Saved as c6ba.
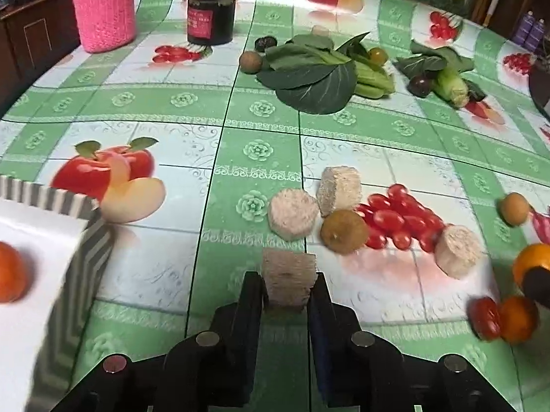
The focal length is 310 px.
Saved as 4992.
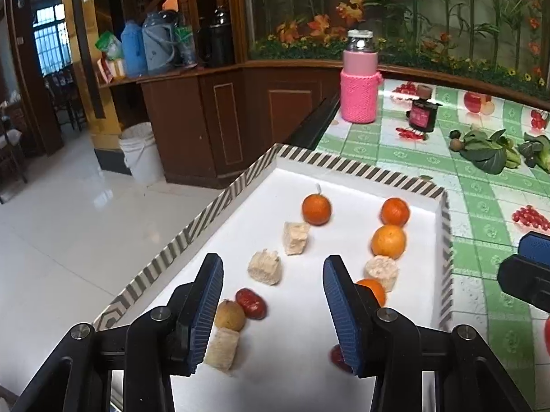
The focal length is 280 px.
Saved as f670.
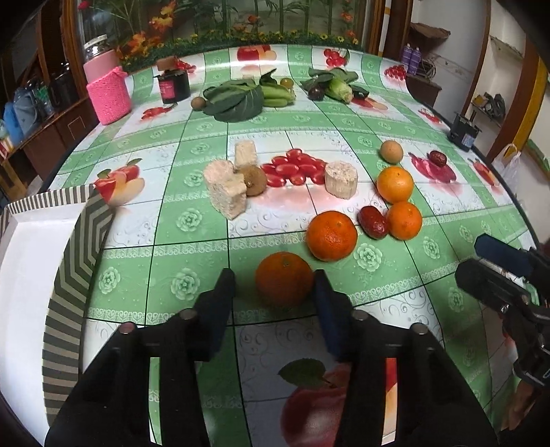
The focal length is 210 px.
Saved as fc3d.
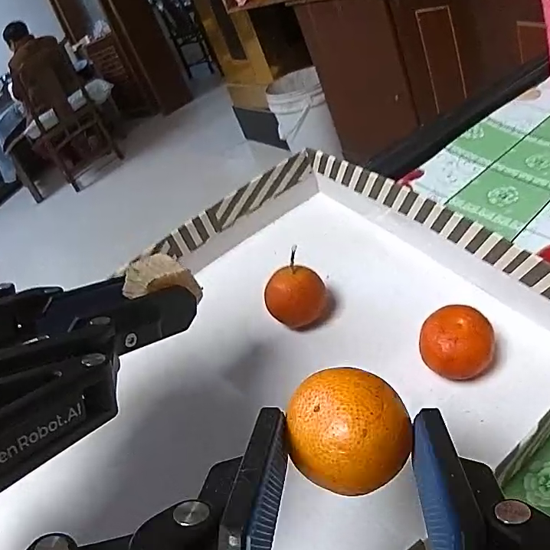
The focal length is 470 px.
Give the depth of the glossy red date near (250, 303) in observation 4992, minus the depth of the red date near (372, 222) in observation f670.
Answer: 5.4 cm
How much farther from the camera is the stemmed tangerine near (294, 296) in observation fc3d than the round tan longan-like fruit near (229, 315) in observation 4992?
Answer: 5.0 cm
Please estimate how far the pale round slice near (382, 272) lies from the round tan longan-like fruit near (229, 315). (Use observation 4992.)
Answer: 12.6 cm
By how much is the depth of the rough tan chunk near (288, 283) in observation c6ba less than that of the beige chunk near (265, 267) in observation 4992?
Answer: 10.6 cm
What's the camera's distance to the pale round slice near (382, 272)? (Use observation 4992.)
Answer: 21.0 cm
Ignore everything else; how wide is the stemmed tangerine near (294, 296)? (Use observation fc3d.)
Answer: 3.1 cm
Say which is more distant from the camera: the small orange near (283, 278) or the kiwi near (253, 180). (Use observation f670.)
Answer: the kiwi
